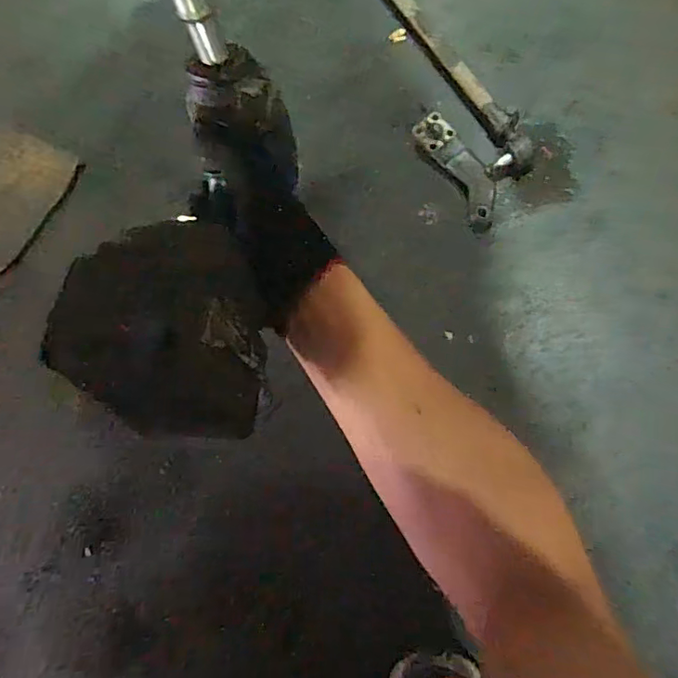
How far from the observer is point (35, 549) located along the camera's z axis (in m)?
0.80

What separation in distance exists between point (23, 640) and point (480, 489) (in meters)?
0.72

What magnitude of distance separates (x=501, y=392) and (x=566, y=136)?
0.41 metres

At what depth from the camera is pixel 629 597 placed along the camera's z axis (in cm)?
68.6

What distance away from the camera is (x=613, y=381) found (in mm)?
744

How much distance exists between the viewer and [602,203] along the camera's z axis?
2.596 ft

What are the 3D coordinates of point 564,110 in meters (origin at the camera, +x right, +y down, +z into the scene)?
(0.354, -0.355, 0.811)

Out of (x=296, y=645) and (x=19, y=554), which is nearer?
(x=296, y=645)

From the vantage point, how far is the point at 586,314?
0.73 m

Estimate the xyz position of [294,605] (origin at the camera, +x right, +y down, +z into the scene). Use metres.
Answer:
(-0.047, 0.339, 0.738)

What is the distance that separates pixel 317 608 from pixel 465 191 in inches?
23.88

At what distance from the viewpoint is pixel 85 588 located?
766 millimetres

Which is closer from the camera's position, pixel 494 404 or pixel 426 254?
pixel 494 404

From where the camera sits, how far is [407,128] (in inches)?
34.14

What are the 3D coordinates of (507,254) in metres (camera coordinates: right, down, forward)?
(0.254, -0.125, 0.786)

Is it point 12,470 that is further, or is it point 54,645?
point 12,470

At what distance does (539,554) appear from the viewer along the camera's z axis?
29.5 centimetres

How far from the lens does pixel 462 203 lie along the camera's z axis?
2.647ft

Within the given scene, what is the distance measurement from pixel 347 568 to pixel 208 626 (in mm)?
190

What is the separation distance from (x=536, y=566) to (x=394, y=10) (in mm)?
937

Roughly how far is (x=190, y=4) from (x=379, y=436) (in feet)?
1.01
